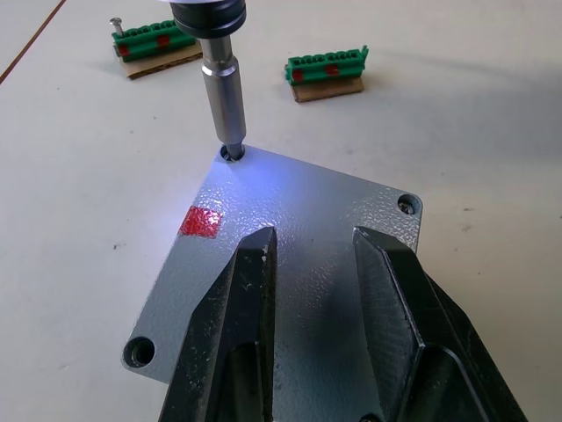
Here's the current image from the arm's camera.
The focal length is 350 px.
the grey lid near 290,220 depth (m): 0.108
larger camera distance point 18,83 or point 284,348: point 18,83
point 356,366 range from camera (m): 0.089
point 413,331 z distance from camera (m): 0.062
